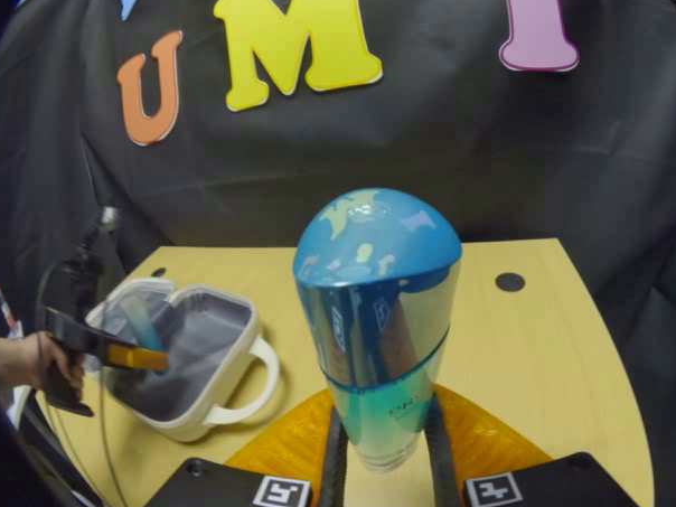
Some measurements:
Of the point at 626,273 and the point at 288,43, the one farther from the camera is the point at 626,273.
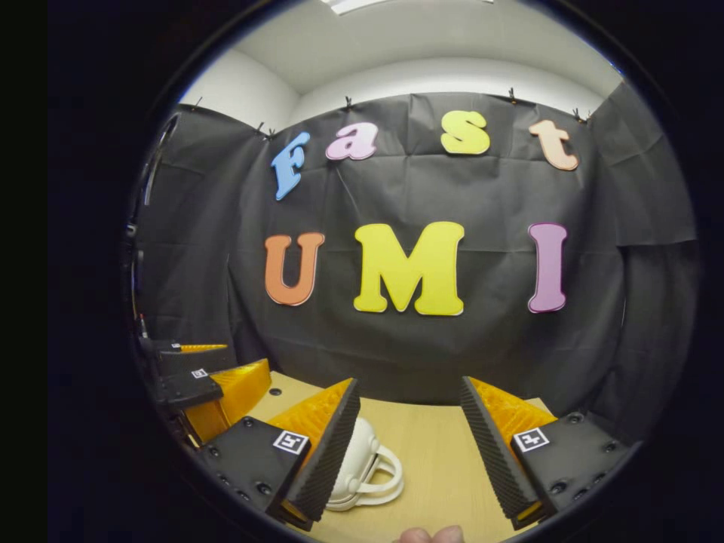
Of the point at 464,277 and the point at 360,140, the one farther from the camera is the point at 360,140.
